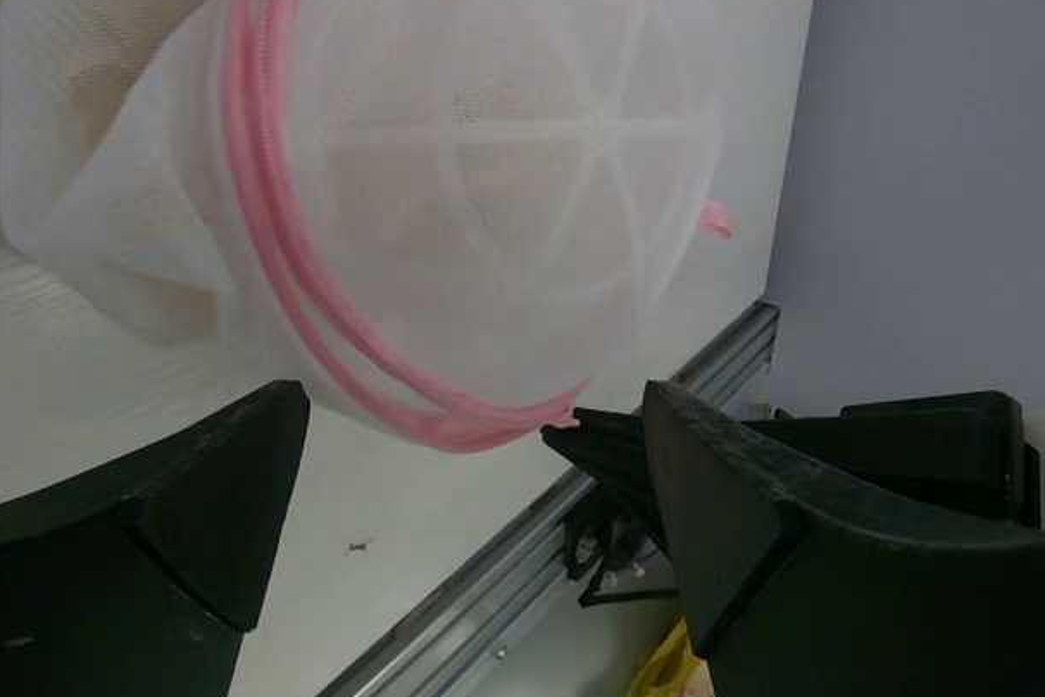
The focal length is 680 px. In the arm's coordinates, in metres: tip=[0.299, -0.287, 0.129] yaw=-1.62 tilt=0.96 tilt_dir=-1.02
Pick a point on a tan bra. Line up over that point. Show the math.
Tan bra: at (123, 0)
Spot straight below the gripper: (205, 277)
Error right in the image ≈ -0.010 m
Error up in the image ≈ 0.082 m
Image right, in the arm's axes = (cos(yaw), sin(yaw)) = (cos(-1.62), sin(-1.62)) = (-0.049, -0.999)
Image up, in the arm's axes = (-sin(yaw), cos(yaw)) = (0.999, -0.049)
Move = error right × image right + error up × image up = -0.010 × (-0.049, -0.999) + 0.082 × (0.999, -0.049) = (0.082, 0.006) m
Goal = tip + move = (0.299, -0.287) + (0.082, 0.006) = (0.381, -0.281) m
Length of the move = √(0.082² + 0.006²) = 0.082 m
Already lined up (within 0.02 m)? 0.082 ≥ 0.02, so no
